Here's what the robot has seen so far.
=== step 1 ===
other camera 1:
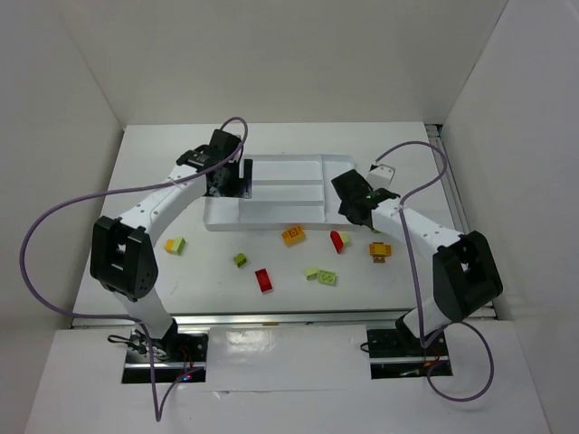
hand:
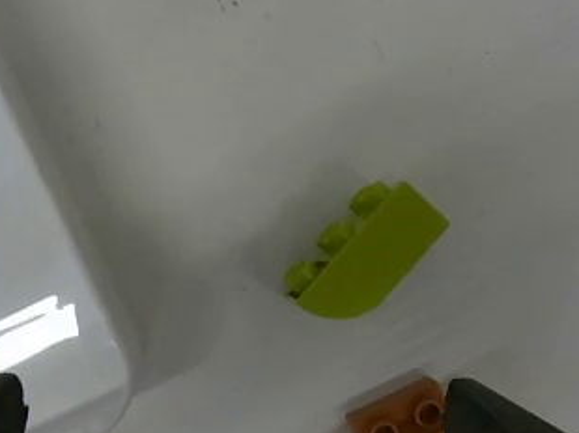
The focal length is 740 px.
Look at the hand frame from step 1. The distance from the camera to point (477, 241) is 0.248 m.
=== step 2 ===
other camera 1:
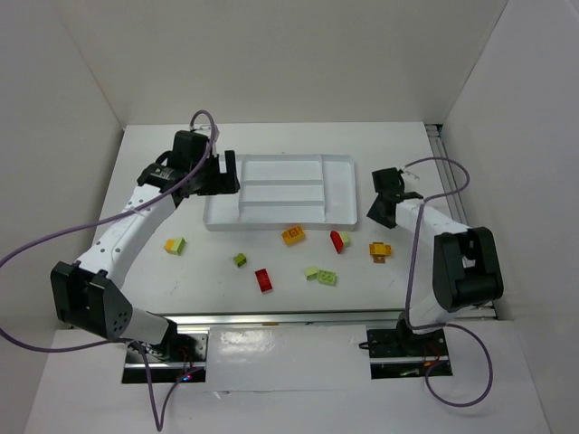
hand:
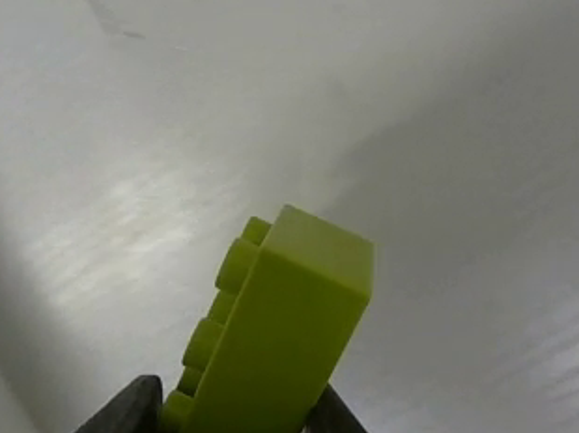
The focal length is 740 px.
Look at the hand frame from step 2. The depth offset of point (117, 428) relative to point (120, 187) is -0.073 m.
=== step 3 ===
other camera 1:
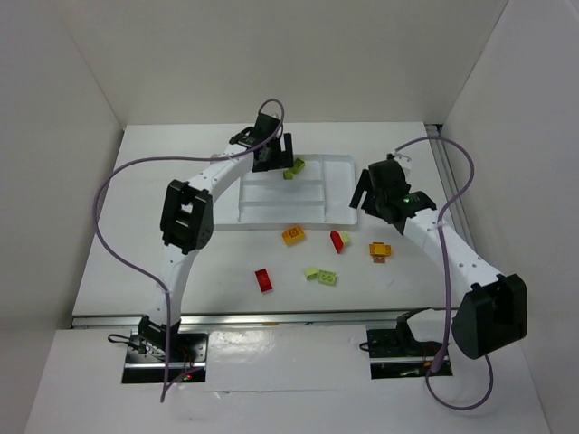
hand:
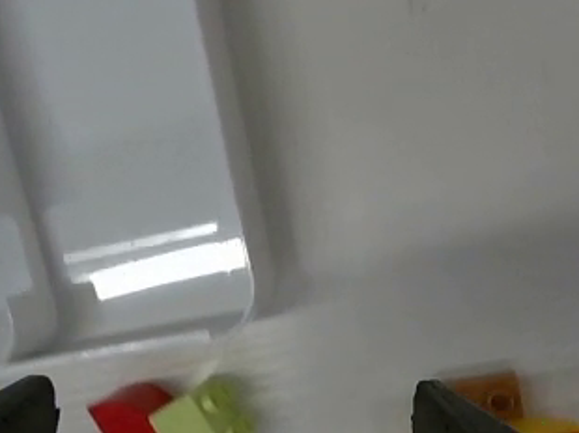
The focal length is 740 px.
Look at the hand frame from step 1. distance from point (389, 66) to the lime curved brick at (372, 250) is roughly 0.068 m
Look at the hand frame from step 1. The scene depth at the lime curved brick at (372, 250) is 0.213 m.
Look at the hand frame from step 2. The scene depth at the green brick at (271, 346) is 0.119 m.
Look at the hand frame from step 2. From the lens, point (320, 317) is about 0.117 m away.
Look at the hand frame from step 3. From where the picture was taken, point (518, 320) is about 0.272 m away.
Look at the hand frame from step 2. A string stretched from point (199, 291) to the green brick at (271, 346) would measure 0.068 m.
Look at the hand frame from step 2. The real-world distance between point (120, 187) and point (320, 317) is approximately 0.082 m.
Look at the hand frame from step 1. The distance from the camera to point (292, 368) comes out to 0.238 m.
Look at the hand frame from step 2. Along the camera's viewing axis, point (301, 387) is 0.121 m out.
